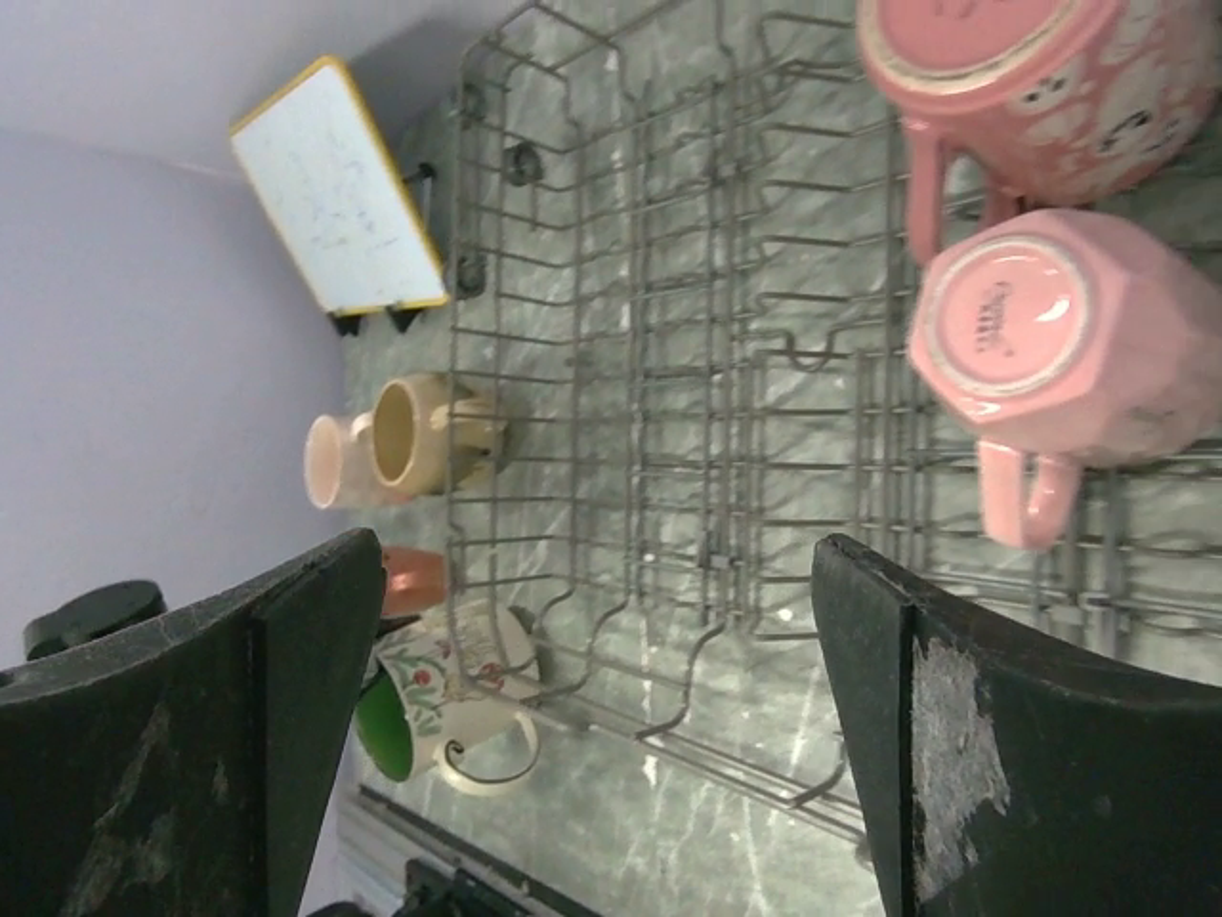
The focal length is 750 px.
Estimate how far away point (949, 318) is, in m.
0.231
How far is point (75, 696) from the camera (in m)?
0.062
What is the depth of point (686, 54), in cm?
48.5
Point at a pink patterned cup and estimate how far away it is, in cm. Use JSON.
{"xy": [1066, 335], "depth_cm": 20.6}
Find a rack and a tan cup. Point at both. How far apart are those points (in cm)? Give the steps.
Rack: at (680, 176), depth ≈ 48.7 cm
Tan cup: at (413, 402), depth ≈ 57.1 cm
Offset across the image ≈ 24.2 cm
Depth offset = 57.1 - 48.7 = 8.4 cm
Straight-line distance = √(offset across the image² + depth offset²) = √(24.2² + 8.4²) = 25.6 cm
